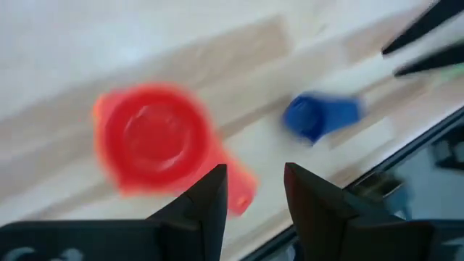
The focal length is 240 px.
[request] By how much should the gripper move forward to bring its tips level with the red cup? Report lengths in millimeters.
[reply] 101mm
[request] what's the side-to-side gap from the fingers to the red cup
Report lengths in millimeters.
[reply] 80mm left
